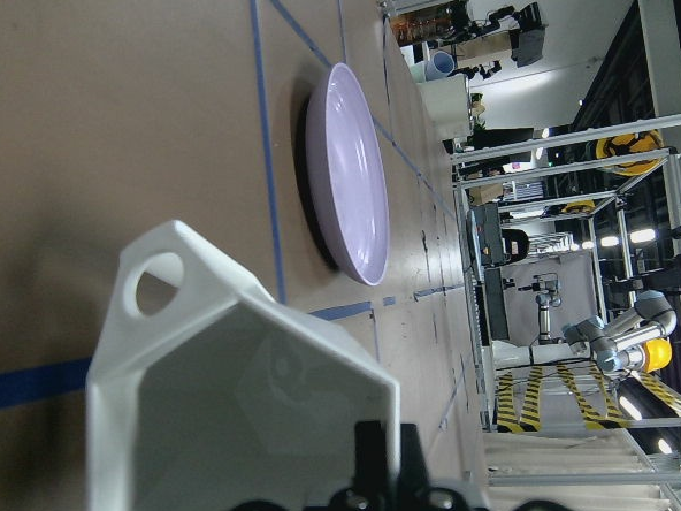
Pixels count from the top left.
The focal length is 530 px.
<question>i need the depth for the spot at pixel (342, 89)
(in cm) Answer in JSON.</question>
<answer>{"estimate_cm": 50}</answer>
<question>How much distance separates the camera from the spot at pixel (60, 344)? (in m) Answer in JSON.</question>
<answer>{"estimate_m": 0.17}</answer>
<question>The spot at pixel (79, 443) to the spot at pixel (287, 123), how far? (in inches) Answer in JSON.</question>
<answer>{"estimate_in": 11}</answer>
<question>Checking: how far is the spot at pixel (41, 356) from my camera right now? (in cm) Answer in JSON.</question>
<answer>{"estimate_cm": 17}</answer>
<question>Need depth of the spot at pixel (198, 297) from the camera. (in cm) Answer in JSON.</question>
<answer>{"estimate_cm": 15}</answer>
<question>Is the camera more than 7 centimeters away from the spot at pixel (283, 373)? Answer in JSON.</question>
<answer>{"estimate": true}</answer>
